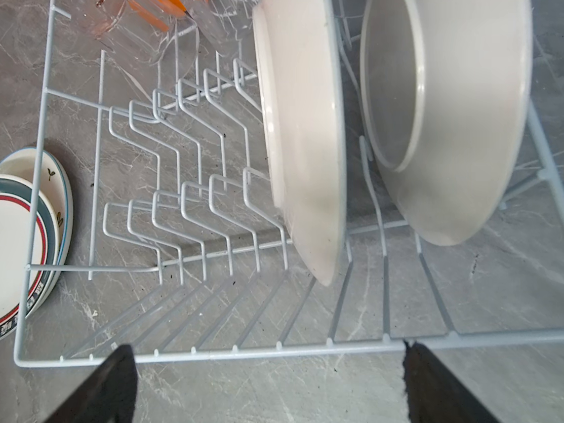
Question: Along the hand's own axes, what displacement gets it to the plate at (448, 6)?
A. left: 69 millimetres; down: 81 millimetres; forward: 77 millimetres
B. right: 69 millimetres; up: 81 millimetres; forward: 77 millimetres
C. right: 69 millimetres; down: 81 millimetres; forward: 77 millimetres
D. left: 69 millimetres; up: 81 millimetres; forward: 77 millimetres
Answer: B.

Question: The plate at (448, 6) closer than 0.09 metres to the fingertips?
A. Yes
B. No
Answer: B.

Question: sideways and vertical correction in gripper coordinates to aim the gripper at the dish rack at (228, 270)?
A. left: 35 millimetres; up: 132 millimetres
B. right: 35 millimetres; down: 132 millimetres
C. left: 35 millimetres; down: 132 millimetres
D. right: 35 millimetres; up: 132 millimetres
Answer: C.

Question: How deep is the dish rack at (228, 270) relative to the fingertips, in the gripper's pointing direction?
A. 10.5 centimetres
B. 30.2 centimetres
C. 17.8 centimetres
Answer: C.

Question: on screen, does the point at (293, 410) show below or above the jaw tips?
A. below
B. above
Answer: A.

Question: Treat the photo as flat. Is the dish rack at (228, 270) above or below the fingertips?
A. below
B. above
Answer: B.

